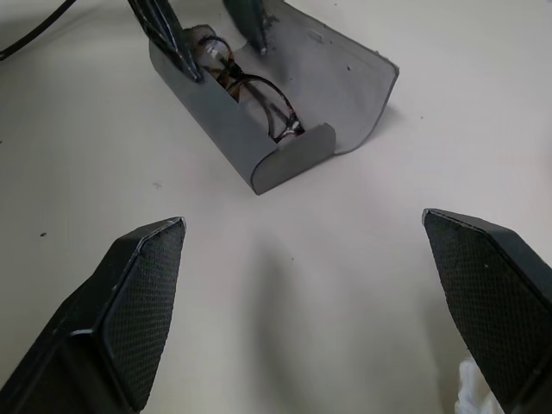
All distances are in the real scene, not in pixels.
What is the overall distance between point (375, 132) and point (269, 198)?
0.09 meters

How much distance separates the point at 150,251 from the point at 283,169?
0.12 meters

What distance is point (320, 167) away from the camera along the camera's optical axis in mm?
208

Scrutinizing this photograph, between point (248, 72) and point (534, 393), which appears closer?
point (534, 393)

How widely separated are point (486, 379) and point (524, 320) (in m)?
0.02

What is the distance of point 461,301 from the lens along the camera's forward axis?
3.19 inches

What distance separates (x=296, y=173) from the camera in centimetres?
20.1

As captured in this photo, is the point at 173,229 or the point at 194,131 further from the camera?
the point at 194,131

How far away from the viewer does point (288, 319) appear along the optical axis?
14.7 centimetres

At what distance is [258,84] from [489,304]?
21.9cm

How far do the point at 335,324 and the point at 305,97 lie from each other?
0.534 ft

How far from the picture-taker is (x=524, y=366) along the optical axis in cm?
6.1

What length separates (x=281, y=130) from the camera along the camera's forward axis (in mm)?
226

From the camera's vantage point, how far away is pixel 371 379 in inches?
5.15

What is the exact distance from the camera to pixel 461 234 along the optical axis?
0.266ft

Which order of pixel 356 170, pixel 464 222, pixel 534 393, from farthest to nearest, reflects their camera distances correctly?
1. pixel 356 170
2. pixel 464 222
3. pixel 534 393

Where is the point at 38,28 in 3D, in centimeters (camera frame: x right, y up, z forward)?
(-20.3, 15.4, 29.3)

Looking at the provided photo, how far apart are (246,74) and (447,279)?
0.21 metres

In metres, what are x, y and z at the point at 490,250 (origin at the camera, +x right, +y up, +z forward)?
(0.045, -0.009, 0.071)

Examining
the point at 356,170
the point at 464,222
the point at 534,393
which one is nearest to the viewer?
the point at 534,393

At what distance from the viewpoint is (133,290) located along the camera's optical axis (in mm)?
66

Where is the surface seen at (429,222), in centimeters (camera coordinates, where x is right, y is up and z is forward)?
(4.5, -0.5, 9.7)

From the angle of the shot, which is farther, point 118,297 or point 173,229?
point 173,229
